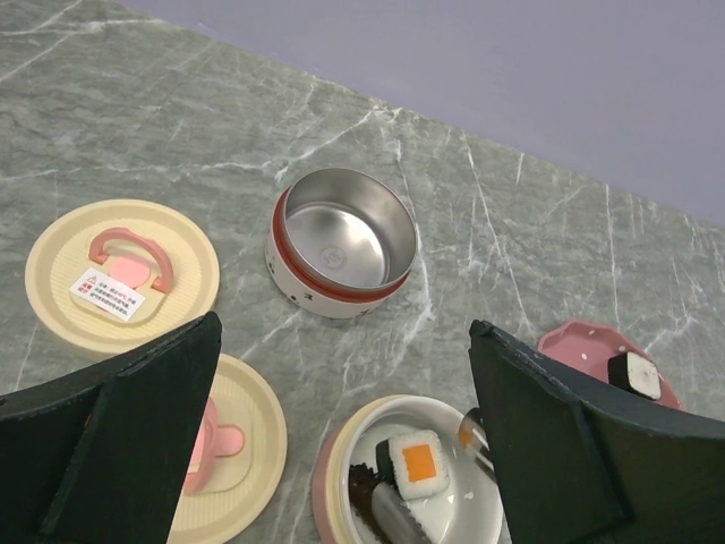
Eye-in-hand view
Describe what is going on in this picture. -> Parts of what looks like a round stacking lunch container are spread over a grey marbled surface, with two cream lids with pink handles on the left. Dark gripper jaws reach in from the bottom, near a white-lined container holding a sushi-like piece with an orange square on top. Another sushi-like piece sits on a pink dish at the right.
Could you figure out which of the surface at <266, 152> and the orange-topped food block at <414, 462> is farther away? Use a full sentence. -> Depth comparison of the surface at <266, 152> and the orange-topped food block at <414, 462>: the farther is the surface at <266, 152>.
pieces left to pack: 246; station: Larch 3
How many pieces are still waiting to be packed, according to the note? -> 246 pieces
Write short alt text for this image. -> A gripper reaches toward a sushi-like piece in a round container on a grey marbled surface.
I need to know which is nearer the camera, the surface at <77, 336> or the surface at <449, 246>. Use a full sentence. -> In the depth comparison of the surface at <77, 336> and the surface at <449, 246>, the closer one is the surface at <77, 336>.
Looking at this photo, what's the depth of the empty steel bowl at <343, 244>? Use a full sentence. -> The empty steel bowl at <343, 244> has a depth from the camera of 38.6 cm.
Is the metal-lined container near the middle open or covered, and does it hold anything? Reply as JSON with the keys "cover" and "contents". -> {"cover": "open", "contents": "empty"}
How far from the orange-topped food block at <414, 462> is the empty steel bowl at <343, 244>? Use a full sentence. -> A straight line from the empty steel bowl at <343, 244> to the orange-topped food block at <414, 462> would be 18.5 cm long.
